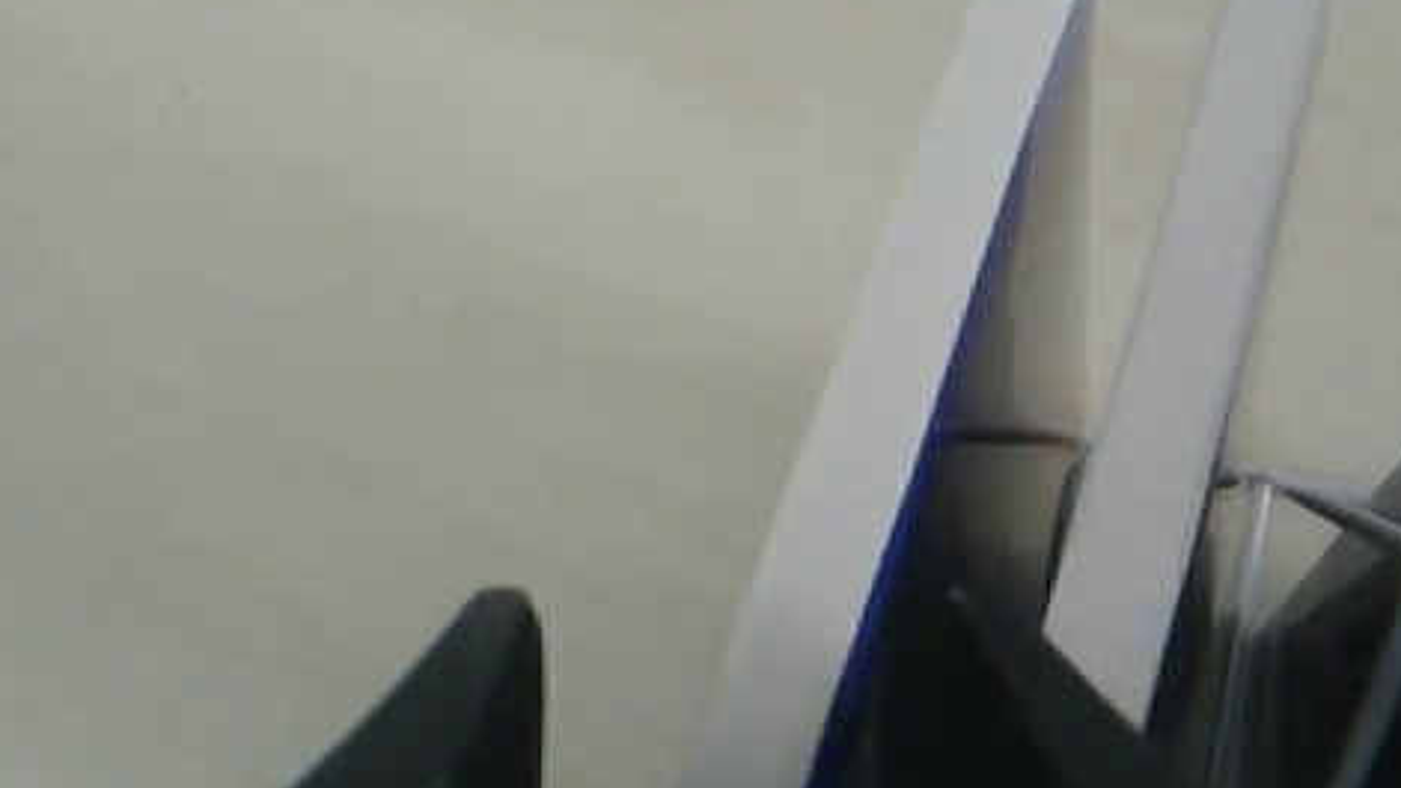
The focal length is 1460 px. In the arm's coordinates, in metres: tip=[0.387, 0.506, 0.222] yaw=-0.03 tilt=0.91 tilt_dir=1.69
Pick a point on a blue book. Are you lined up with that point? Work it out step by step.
Blue book: at (834, 486)
Going straight down, the gripper lands at: (765, 739)
Offset right in the image ≈ 0.007 m
Offset up in the image ≈ 0.025 m
Image right, in the arm's axes = (cos(yaw), sin(yaw)) = (cos(-0.03), sin(-0.03)) = (1.000, -0.030)
Image up, in the arm's axes = (-sin(yaw), cos(yaw)) = (0.030, 1.000)
Move = offset right × image right + offset up × image up = 0.007 × (1.000, -0.030) + 0.025 × (0.030, 1.000) = (0.008, 0.025) m
New position = tip + move = (0.387, 0.506) + (0.008, 0.025) = (0.395, 0.531) m
Length of the move = √(0.008² + 0.025²) = 0.026 m
Lined up (within 0.02 m)? 0.026 ≥ 0.02, so no
